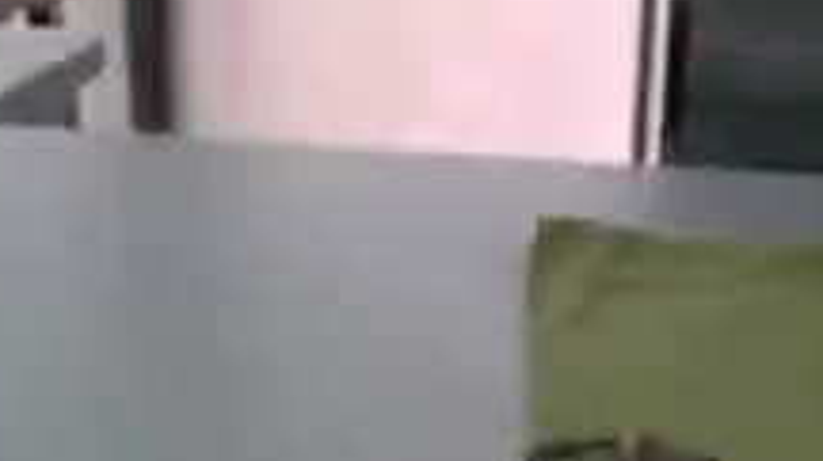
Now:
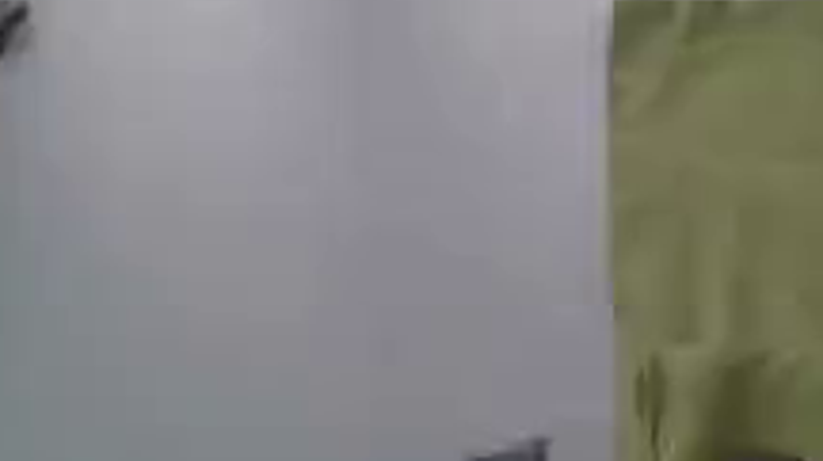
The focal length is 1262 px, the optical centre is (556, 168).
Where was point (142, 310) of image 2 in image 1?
out of view
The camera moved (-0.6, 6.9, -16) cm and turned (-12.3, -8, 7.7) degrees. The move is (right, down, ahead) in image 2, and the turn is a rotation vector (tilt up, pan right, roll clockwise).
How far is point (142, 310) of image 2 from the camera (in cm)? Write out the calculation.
In image 1: out of view, so can't triangulate
Estimated depth ~ 35.2 cm
